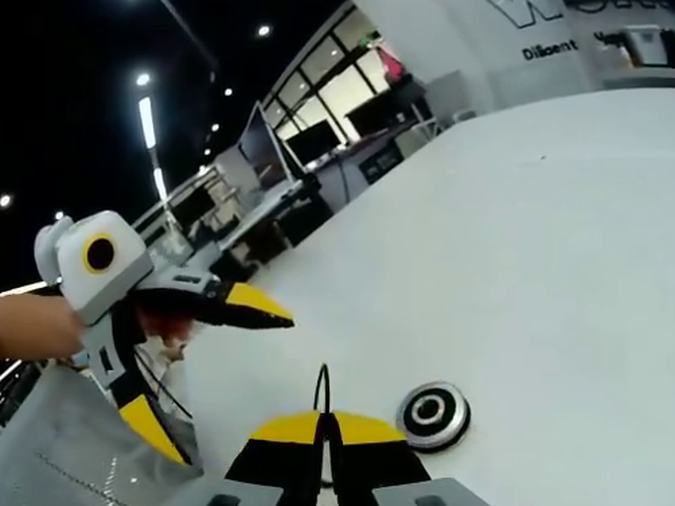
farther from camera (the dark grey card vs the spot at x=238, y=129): not found
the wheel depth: 13 cm
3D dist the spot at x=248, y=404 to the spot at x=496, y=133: 75 cm
